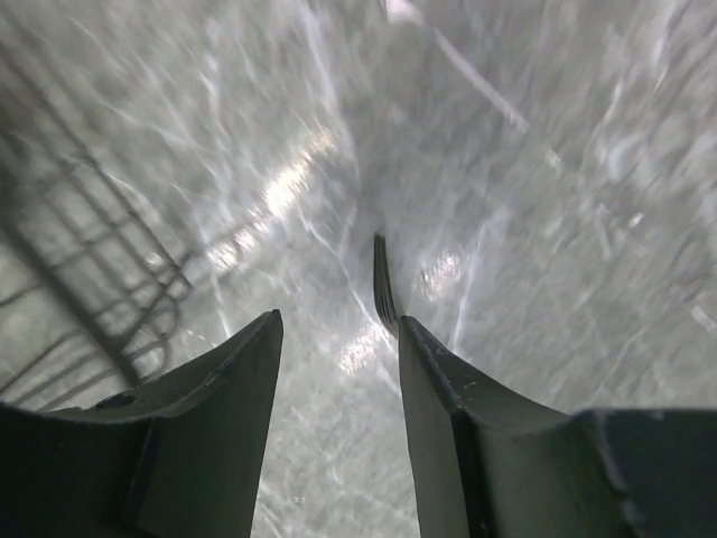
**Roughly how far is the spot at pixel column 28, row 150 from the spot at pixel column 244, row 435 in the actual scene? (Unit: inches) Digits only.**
8.2

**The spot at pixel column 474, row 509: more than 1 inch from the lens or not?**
yes

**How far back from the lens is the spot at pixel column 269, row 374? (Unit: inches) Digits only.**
5.1

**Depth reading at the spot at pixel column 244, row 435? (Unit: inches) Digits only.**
4.1

